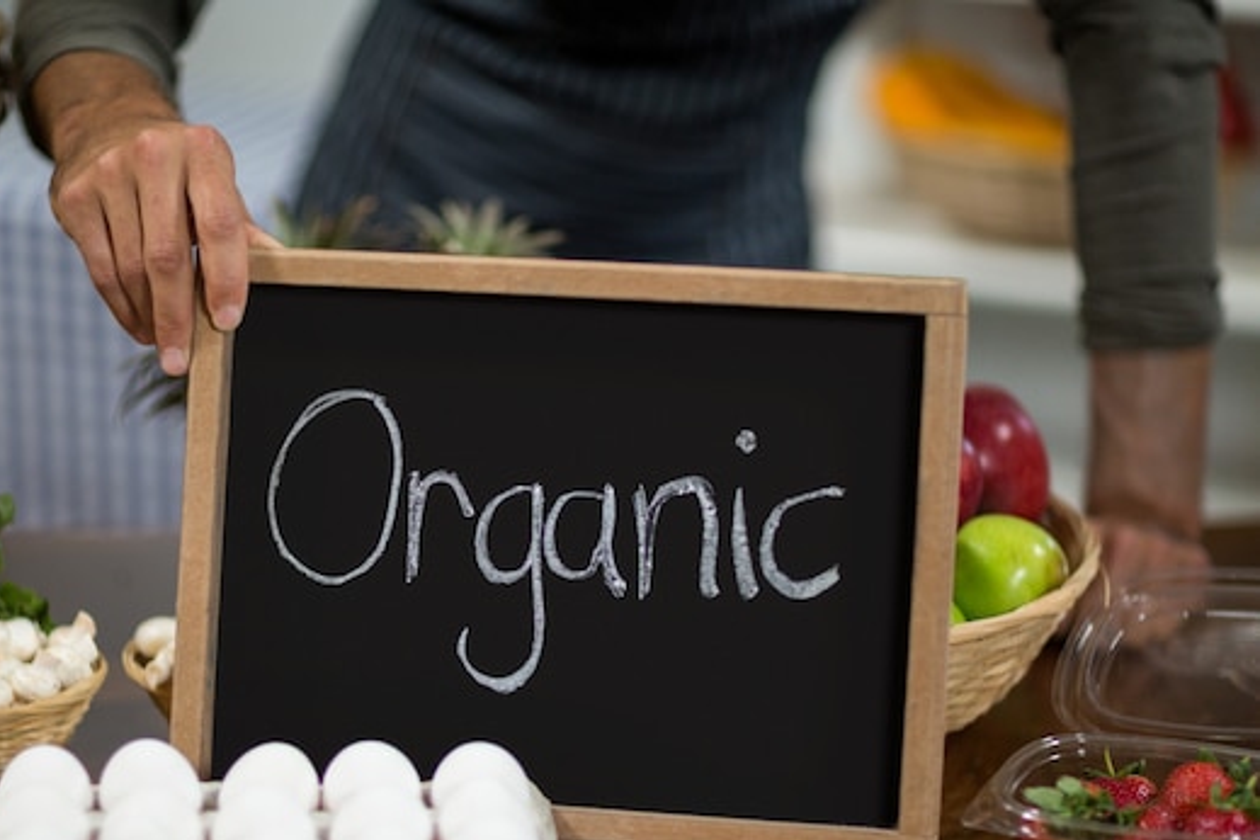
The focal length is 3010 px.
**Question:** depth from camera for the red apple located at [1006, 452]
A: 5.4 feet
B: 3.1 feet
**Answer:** A

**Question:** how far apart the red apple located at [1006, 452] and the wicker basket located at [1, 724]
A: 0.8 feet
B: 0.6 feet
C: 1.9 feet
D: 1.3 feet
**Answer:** C

